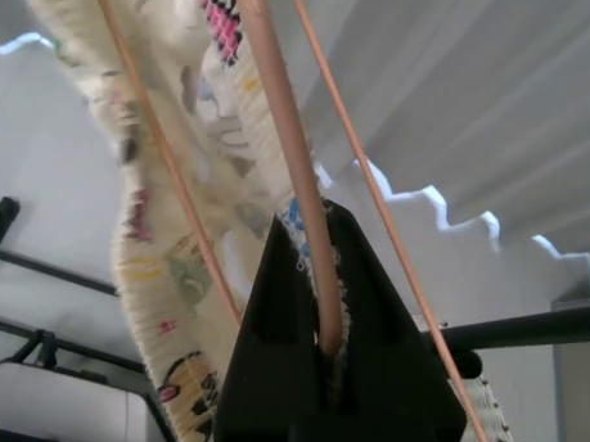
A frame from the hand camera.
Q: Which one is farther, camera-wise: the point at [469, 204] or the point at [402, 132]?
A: the point at [469, 204]
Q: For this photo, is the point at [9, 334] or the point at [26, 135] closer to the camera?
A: the point at [9, 334]
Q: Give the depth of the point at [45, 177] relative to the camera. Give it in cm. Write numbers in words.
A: one hundred centimetres
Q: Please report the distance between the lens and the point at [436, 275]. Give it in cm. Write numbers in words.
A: one hundred twenty-five centimetres
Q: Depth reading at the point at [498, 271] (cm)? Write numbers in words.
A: one hundred thirty-two centimetres
